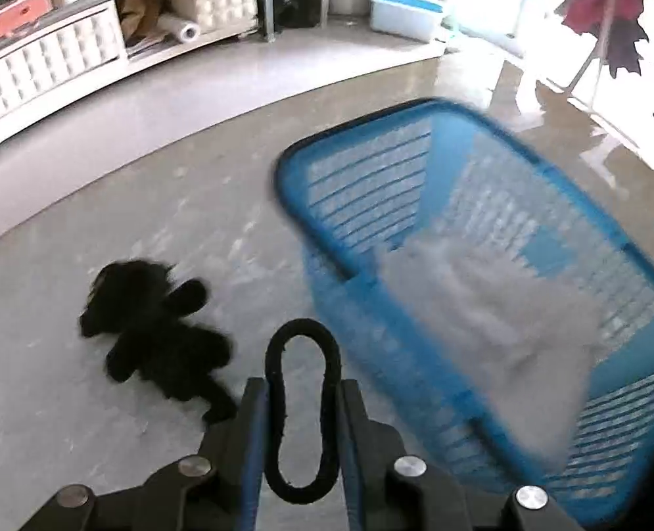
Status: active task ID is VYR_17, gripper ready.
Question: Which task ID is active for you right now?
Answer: My active task ID is VYR_17.

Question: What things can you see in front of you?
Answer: Plush toy, basket with cloth, black loop, shelving, floor

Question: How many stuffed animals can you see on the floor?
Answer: Just one

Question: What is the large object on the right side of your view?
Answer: It is a blue plastic laundry basket.

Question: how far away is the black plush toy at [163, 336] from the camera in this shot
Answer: Approx. 9.6 inches.

